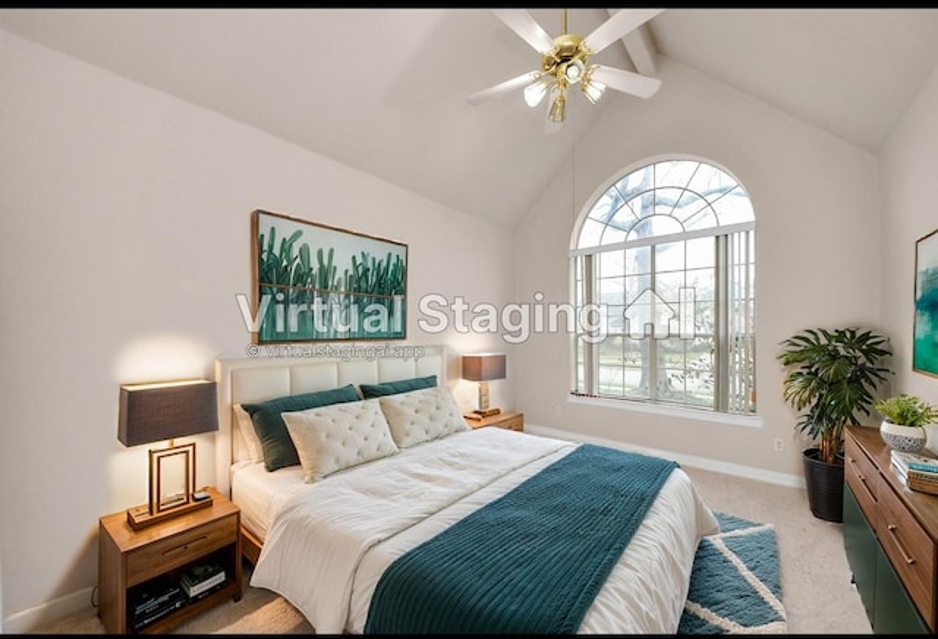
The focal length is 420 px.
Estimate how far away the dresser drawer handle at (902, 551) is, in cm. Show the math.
Edges: (889, 524), (912, 564)
Physical size ≈ 16.6 cm
Apparent size = √((912 - 889)² + (564 - 524)²) = 46 px
Depth = focal length · physical size / apparent size = 420 · 16.6 / 46 = 151.6 cm
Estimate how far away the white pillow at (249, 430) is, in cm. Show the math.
Edges: (238, 404), (258, 462)
Physical size ≈ 36.5 cm
Apparent size = √((258 - 238)² + (462 - 404)²) = 61 px
Depth = focal length · physical size / apparent size = 420 · 36.5 / 61 = 251.3 cm
